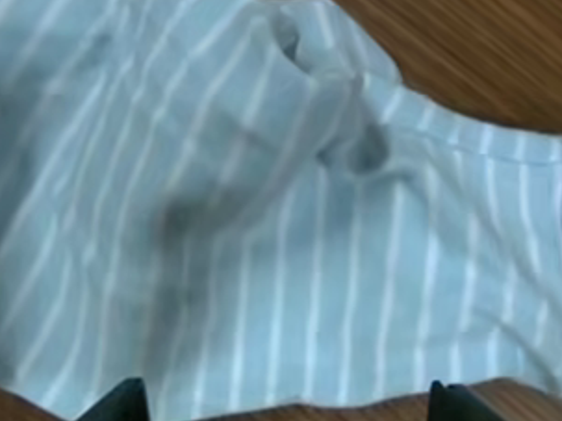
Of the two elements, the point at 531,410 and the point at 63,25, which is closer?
the point at 63,25

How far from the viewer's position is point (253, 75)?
0.377 feet

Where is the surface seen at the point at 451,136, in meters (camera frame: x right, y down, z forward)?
(0.045, -0.020, 0.158)

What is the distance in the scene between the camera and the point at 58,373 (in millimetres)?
154

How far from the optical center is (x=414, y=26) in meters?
0.182

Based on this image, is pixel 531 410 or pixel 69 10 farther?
pixel 531 410

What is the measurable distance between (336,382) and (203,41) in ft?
0.307

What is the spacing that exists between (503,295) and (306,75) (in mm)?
75

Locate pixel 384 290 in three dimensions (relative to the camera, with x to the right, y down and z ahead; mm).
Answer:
(26, 20, 152)

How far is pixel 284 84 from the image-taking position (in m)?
0.113

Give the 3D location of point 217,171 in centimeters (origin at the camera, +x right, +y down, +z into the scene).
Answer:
(-1.3, -0.8, 12.2)

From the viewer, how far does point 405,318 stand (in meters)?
0.151

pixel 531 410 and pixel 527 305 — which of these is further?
pixel 531 410

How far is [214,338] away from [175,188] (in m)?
0.051

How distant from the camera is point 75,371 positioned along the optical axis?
153 millimetres

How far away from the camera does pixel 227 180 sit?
4.84 inches

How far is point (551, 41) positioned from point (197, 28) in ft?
0.391

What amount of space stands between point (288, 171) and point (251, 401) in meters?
0.071

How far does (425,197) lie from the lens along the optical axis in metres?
0.145

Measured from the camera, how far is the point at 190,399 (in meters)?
0.160

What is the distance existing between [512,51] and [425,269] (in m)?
0.081
